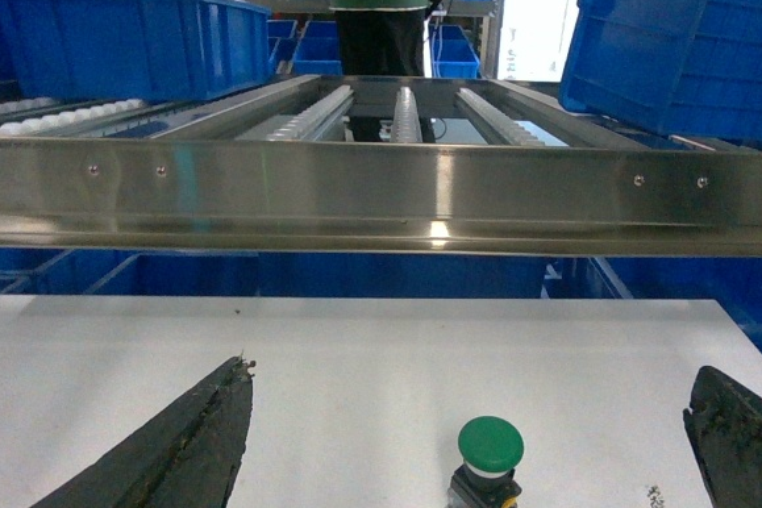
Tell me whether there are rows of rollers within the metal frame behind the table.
Yes, there are.
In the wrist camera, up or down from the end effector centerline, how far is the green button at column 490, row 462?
18.3cm down.
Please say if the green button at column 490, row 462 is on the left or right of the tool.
Right.
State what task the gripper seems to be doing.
Reaching for or pressing the green-topped button
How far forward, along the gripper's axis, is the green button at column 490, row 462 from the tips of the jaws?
12.6cm.
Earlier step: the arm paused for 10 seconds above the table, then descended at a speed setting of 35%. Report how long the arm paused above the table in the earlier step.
10 seconds
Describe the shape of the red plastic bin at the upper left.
The plastic bin at the upper left is blue, not red.
